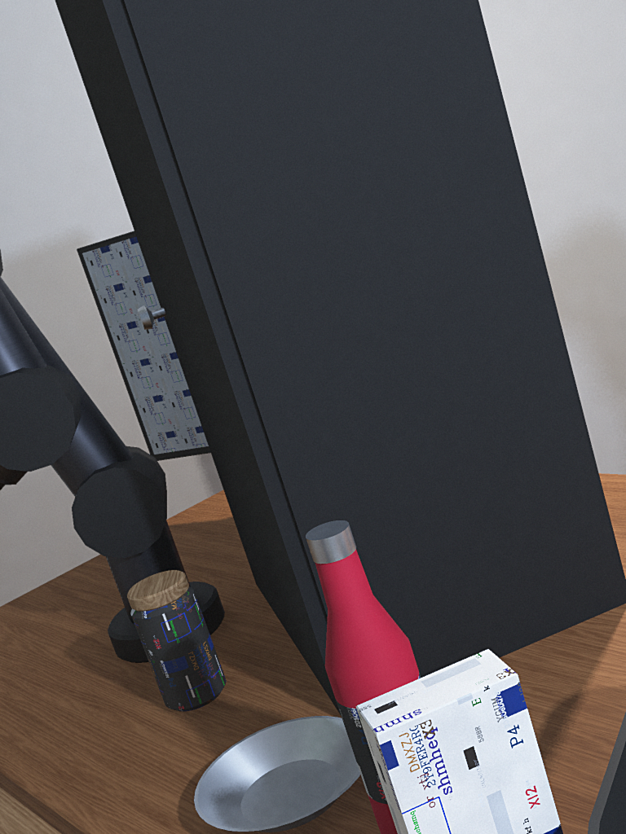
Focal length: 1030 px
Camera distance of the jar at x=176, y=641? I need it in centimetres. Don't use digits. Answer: ninety-eight centimetres
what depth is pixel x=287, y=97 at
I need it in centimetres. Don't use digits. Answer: eighty centimetres
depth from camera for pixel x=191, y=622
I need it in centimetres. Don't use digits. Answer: ninety-nine centimetres
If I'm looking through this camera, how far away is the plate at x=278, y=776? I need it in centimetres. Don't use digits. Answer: eighty-four centimetres
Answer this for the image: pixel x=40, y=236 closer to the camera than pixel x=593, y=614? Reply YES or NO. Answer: NO
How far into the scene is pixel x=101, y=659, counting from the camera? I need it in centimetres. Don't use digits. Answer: one hundred nineteen centimetres
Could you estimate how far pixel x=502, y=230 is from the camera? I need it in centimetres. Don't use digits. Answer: eighty-six centimetres
